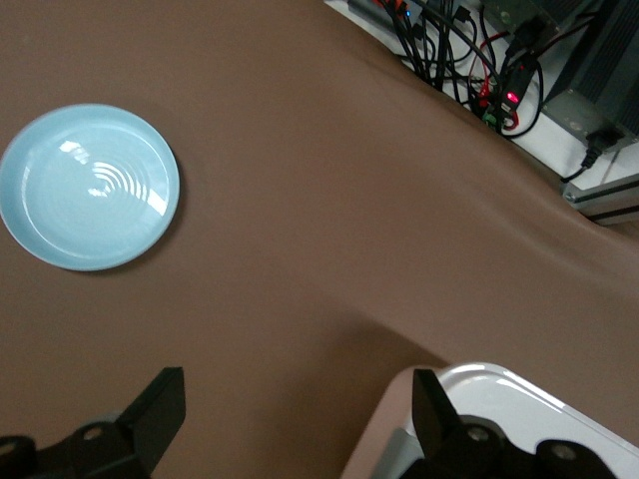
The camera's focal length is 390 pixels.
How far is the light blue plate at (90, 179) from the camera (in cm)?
44.2
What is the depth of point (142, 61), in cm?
46.5
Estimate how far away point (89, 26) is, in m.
0.460
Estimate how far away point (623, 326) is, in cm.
51.8
